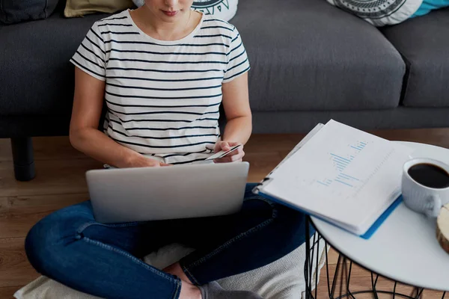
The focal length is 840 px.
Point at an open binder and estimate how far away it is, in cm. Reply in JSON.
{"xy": [340, 178], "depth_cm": 172.6}
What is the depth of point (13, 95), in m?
2.205
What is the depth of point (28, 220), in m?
2.315
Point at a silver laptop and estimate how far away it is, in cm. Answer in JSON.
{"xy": [167, 192], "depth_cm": 176.3}
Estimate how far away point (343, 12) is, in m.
2.552
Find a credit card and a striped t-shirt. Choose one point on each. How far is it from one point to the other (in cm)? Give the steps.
Credit card: at (223, 152), depth ≈ 186.9 cm
Striped t-shirt: at (163, 84), depth ≈ 199.9 cm
Offset across the image ≈ 21.6 cm
Depth offset = 199.9 - 186.9 = 13.0 cm
Straight-line distance = √(offset across the image² + depth offset²) = √(21.6² + 13.0²) = 25.2 cm
